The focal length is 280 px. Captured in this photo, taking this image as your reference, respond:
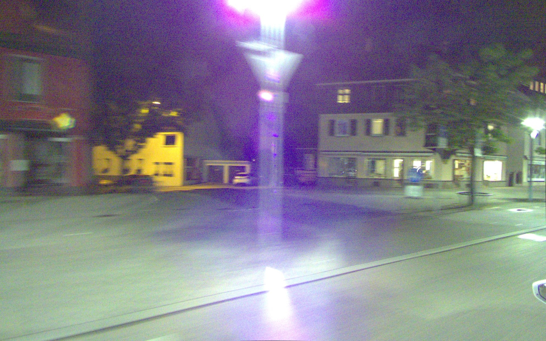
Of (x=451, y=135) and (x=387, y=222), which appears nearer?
(x=387, y=222)

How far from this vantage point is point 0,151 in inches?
468

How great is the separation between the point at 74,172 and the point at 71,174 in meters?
0.15

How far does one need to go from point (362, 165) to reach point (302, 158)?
6498 mm

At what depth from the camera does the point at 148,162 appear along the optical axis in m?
32.1

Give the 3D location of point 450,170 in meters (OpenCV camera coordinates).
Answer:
(15.69, -0.22, 25.09)

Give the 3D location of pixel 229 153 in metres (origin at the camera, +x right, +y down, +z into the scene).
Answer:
(-10.68, -4.33, 64.78)

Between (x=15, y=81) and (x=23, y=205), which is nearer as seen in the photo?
(x=23, y=205)

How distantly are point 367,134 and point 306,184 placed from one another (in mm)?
7299

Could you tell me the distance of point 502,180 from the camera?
28.6 metres

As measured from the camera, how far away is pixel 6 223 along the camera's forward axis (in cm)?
719

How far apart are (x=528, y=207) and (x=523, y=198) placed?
448 cm

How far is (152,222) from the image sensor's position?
7644 millimetres

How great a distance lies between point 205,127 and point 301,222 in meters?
30.6

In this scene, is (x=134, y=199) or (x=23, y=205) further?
(x=134, y=199)

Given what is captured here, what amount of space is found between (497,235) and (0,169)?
1821 centimetres

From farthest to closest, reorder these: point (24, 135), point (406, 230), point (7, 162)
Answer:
1. point (24, 135)
2. point (7, 162)
3. point (406, 230)

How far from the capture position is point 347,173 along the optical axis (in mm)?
27766

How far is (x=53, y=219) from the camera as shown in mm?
7922

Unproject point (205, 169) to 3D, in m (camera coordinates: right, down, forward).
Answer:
(-8.89, -0.37, 35.73)

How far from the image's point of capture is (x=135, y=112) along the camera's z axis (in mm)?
22705

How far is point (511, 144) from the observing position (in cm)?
3069

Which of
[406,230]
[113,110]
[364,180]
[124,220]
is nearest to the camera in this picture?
[406,230]
